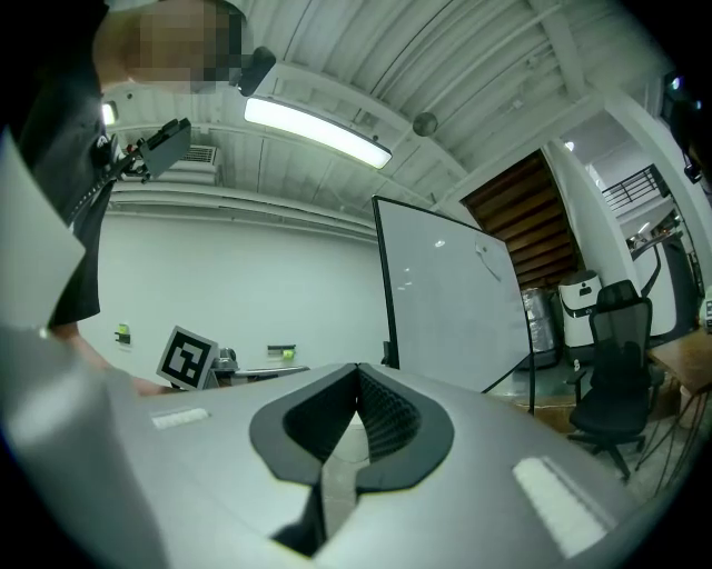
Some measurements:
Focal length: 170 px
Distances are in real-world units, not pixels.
The point at (260, 362) lies at a distance from the point at (315, 276) of about 3.9 feet.
The point at (315, 276) sits 6.9 feet from the camera.
Measured point to point, the point at (408, 220) and the point at (374, 183) are 5.0 feet apart.
